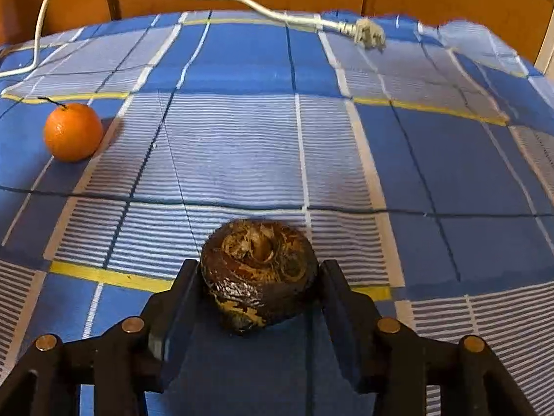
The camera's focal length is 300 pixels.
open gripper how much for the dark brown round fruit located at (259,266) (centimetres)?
Just about 4.2 centimetres.
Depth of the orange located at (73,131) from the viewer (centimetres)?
The depth is 15.8 centimetres.
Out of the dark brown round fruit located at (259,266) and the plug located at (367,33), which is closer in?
That's the dark brown round fruit.
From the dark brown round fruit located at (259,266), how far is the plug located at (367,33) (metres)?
Roughly 0.295 metres in a straight line.
